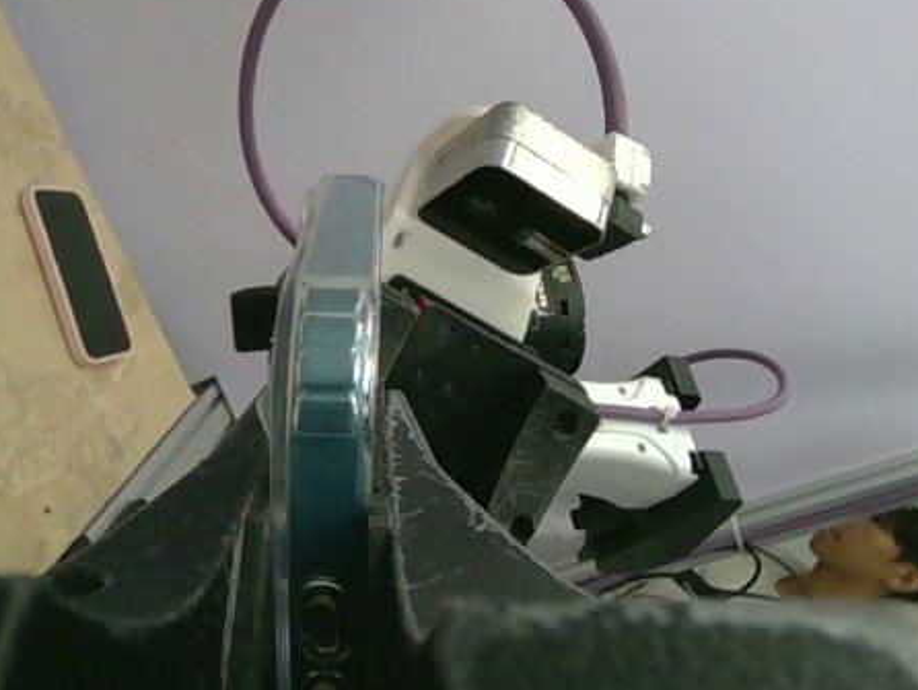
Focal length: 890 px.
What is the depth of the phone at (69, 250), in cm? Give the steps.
True span ≈ 15.2 cm
Edges: (49, 187), (105, 362)
Span in pixels = √((105 − 49)² + (362 − 187)²) = 184 px
Depth = focal length × true span ÷ span in pixels = 890 × 15.2 ÷ 184 = 73.5 cm
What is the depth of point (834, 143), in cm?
73.5
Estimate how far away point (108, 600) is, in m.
0.07
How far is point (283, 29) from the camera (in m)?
0.77
